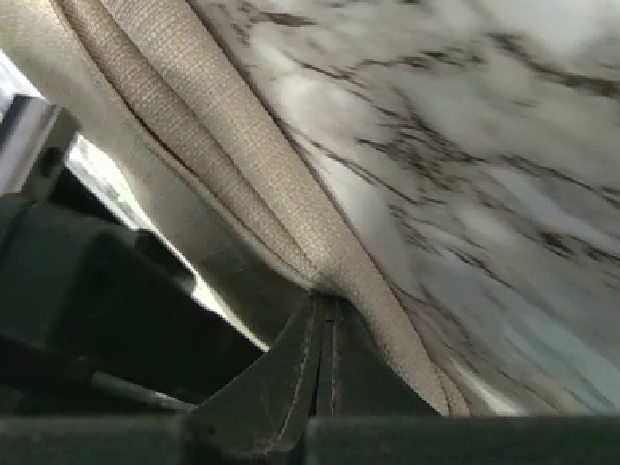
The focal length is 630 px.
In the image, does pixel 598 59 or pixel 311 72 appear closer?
pixel 598 59

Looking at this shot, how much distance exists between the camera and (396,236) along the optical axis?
0.388ft

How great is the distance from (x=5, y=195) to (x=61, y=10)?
0.047 m

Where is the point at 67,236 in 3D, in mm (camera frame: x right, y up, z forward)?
(-38, -1, 101)

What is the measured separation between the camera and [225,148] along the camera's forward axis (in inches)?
5.16

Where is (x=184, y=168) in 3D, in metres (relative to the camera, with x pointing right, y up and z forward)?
(-0.028, 0.014, 0.141)

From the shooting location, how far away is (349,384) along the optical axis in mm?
91

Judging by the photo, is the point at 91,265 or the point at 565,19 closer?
the point at 565,19

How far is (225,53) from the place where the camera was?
0.127m

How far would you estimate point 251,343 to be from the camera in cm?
14.6

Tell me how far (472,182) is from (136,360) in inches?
2.68

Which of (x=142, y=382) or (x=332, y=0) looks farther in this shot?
(x=142, y=382)

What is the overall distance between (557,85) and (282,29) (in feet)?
0.172

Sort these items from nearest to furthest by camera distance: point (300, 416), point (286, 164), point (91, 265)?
point (300, 416), point (91, 265), point (286, 164)

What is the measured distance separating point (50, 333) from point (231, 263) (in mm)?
75

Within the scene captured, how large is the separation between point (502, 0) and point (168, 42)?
77 mm

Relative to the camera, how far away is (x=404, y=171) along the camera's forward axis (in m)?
0.101

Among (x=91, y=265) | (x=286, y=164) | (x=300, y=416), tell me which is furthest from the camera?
(x=286, y=164)

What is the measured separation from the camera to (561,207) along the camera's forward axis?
76 millimetres

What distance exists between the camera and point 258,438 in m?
0.070

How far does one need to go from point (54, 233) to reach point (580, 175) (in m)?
0.078

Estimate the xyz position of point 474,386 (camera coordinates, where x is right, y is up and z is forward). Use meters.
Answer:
(0.035, -0.033, 0.133)

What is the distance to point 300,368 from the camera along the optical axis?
0.323 feet
